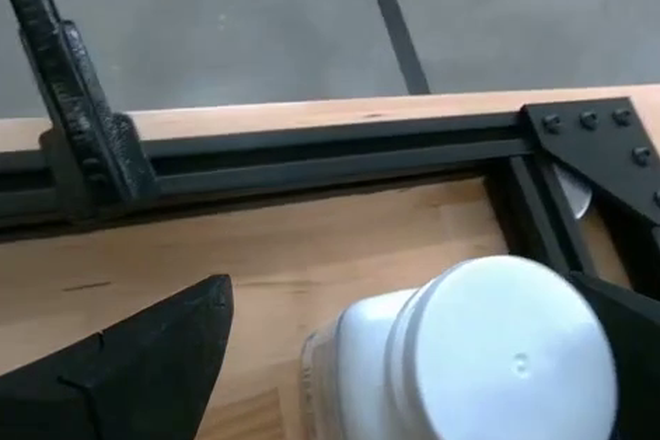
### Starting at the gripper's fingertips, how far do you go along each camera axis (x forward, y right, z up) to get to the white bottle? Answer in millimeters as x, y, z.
(-36, 5, -7)

